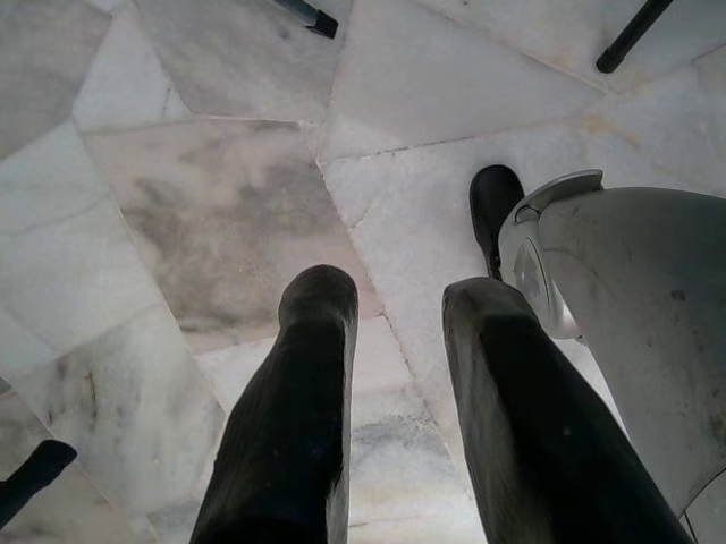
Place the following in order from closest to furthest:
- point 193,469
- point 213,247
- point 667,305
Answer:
point 667,305 < point 213,247 < point 193,469

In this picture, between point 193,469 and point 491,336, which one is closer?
point 491,336

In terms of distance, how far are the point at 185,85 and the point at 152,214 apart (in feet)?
0.620

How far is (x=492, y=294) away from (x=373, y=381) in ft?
1.994

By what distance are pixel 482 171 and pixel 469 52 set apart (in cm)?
14.6

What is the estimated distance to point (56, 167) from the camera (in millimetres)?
687

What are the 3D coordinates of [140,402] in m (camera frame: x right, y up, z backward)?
(-0.366, -0.213, -0.753)

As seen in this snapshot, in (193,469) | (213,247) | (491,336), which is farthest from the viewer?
(193,469)

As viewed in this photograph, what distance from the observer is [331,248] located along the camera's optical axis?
645mm

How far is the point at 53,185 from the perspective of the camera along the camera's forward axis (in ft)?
2.278

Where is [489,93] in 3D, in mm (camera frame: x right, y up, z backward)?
(156, 223, -577)

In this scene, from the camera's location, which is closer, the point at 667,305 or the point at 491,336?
the point at 491,336

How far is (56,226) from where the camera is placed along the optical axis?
2.327 ft

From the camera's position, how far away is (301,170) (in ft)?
2.066

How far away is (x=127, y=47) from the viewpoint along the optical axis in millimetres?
631

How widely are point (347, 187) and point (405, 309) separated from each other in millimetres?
186

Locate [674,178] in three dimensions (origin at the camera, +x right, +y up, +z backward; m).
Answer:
(0.384, 0.116, -0.570)

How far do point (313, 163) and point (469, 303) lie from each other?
569mm

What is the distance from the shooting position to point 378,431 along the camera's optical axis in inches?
27.03

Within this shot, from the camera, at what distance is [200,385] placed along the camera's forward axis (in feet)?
2.376

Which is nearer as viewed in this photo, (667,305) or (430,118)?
(667,305)

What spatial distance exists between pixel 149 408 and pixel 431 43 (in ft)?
2.262

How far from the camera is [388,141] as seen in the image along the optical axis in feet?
1.985
